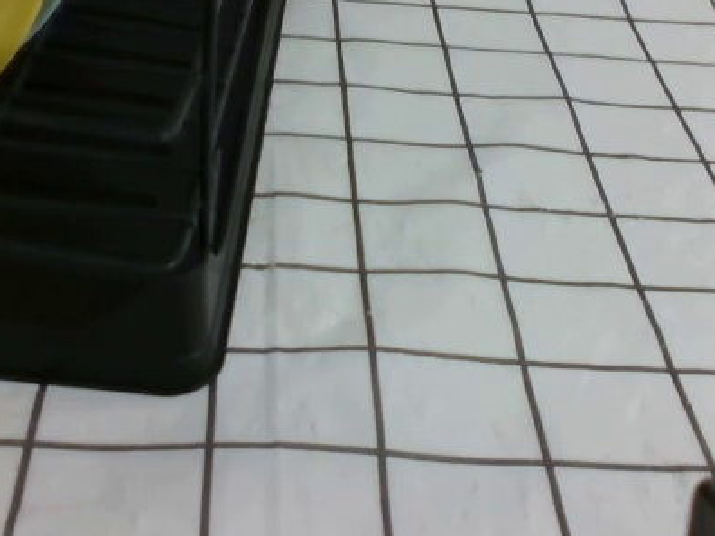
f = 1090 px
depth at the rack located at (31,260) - 31.5 centimeters.
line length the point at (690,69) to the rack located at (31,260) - 36.0 centimeters.
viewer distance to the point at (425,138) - 46.7 centimeters.
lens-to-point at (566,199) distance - 44.8 centimeters.
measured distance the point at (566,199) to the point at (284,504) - 19.3 centimeters.
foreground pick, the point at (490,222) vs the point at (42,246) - The point at (42,246).
